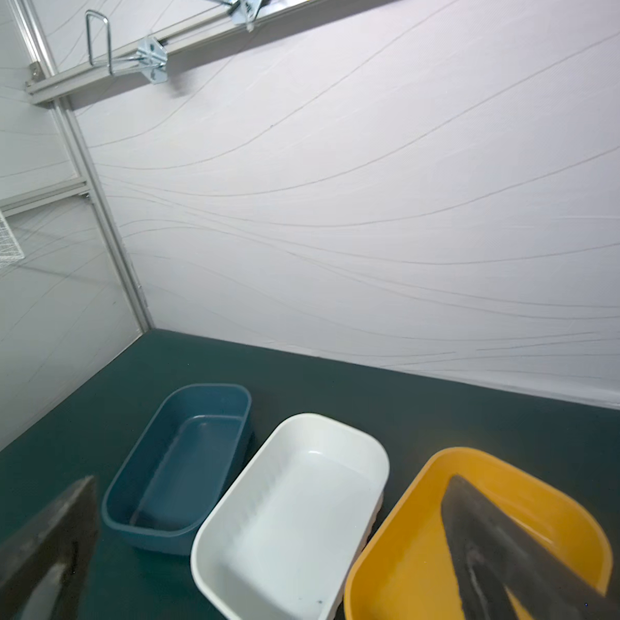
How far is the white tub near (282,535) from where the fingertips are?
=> 416 mm.
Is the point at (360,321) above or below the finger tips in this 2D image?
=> Above.
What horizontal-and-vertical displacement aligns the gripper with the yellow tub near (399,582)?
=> 141 mm right, 336 mm down.
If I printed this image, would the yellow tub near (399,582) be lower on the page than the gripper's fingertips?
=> Yes.
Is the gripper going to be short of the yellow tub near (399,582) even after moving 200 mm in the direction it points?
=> No.
